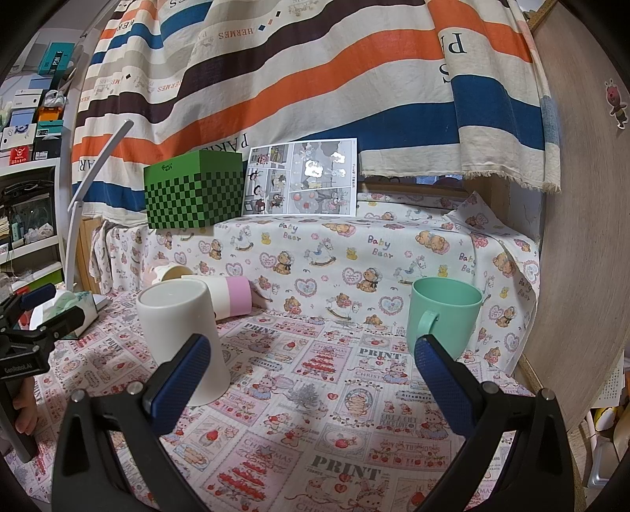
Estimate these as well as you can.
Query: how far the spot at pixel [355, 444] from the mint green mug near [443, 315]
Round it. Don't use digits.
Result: Fifteen centimetres
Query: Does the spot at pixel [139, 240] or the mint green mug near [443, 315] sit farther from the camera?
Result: The spot at pixel [139, 240]
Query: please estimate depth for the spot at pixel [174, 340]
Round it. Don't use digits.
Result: Seventeen centimetres
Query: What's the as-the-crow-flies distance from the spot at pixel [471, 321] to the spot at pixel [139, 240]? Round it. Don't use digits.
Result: Sixty-six centimetres
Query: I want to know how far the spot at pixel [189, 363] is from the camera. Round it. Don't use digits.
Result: Eight centimetres
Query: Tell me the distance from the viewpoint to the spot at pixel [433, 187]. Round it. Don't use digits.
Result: Forty centimetres
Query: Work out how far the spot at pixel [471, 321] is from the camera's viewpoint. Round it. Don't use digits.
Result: Twenty-two centimetres
